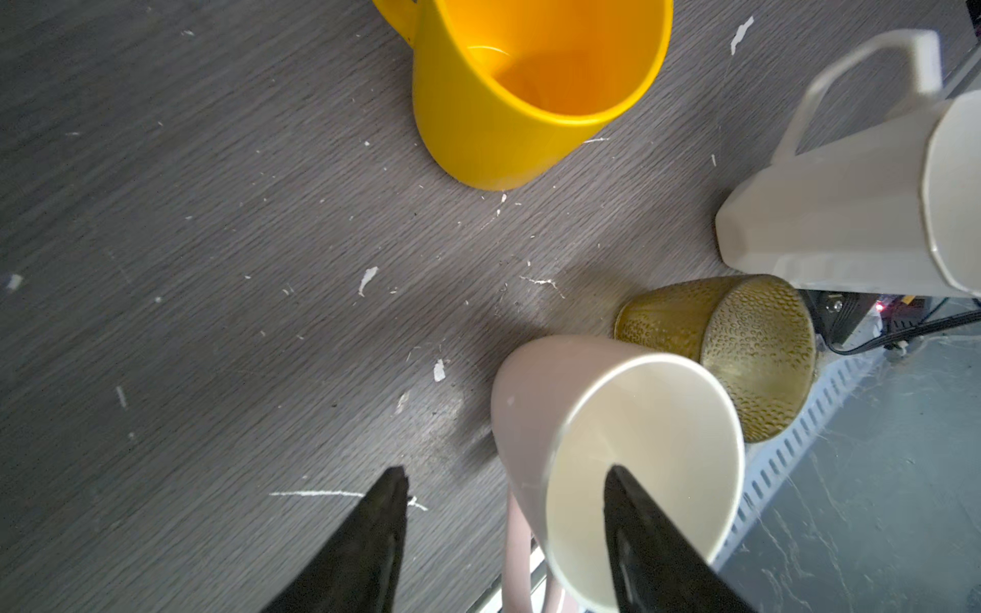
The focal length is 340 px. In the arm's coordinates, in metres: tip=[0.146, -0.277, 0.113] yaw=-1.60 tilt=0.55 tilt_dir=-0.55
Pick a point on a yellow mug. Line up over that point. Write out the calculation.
Yellow mug: at (515, 45)
Where the gripper would land: (445, 391)
Error right in the image ≈ 0.035 m
Error up in the image ≈ 0.177 m
Image right, in the arm's axes = (cos(yaw), sin(yaw)) = (cos(-1.60), sin(-1.60)) = (-0.029, -1.000)
Image up, in the arm's axes = (-sin(yaw), cos(yaw)) = (1.000, -0.029)
Move = error right × image right + error up × image up = 0.035 × (-0.029, -1.000) + 0.177 × (1.000, -0.029) = (0.176, -0.040) m
Goal = tip + move = (0.146, -0.277) + (0.176, -0.040) = (0.322, -0.317) m
Distance to move = √(0.176² + (-0.040)²) = 0.180 m
Lined up before the move (within 0.02 m)? 0.180 ≥ 0.02, so no
